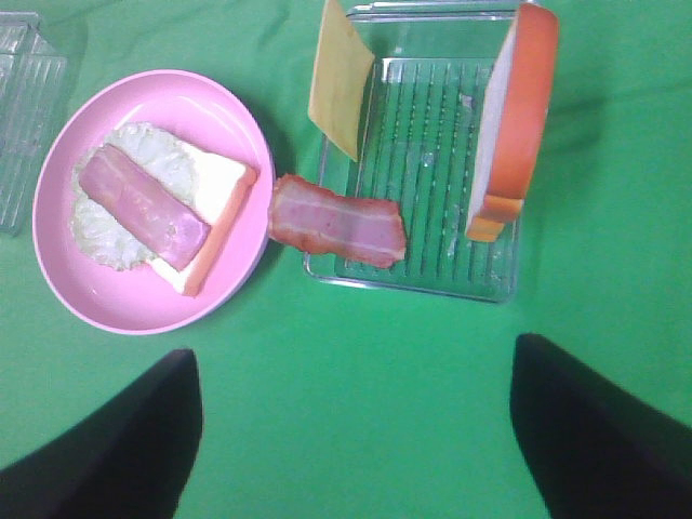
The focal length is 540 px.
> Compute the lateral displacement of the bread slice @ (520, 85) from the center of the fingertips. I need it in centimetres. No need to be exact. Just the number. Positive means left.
-8
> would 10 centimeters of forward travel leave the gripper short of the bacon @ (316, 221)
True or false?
true
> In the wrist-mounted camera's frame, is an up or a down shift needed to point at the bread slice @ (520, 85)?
up
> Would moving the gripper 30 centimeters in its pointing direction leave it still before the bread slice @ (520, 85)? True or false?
false
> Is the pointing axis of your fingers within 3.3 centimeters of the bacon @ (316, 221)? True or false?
false
